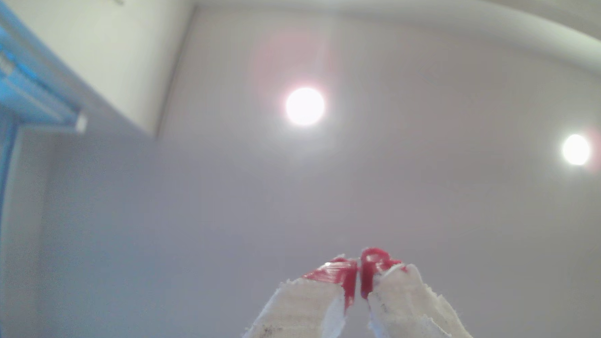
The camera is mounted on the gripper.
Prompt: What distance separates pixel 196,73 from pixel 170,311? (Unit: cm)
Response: 52.9

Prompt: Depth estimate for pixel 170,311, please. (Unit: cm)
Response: 80.1

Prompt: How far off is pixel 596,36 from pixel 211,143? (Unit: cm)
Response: 94.7

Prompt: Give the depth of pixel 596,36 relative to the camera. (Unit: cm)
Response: 70.9

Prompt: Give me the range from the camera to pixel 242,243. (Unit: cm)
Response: 81.8

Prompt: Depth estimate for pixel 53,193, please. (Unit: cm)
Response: 88.5

